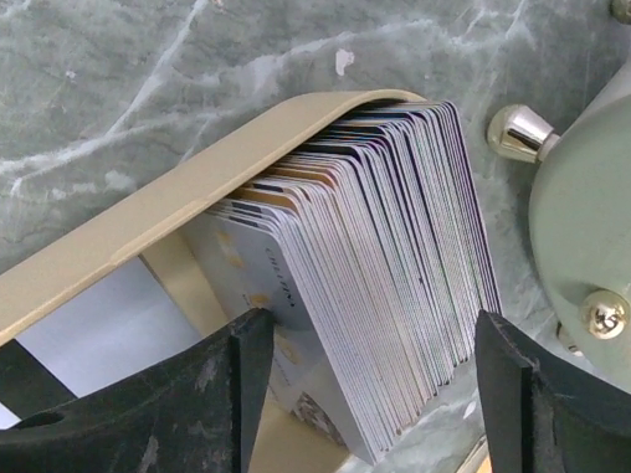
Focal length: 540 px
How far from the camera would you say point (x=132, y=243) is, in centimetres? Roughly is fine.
Roughly 12 cm
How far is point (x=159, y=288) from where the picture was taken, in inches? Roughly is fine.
Roughly 7 in
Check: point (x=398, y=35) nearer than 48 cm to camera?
Yes
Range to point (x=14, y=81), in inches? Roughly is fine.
Roughly 6 in
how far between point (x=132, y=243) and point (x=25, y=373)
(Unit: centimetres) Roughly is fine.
Roughly 6 cm
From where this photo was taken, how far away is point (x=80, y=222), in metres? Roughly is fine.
Roughly 0.16 m
